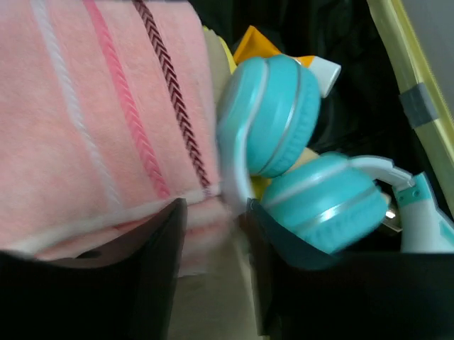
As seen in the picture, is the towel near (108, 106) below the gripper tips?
No.

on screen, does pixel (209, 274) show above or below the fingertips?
Pixel (209, 274) appears below the fingertips in the image.

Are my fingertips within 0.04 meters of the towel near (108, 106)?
no

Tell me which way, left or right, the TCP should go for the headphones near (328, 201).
Pretty sure it's right.

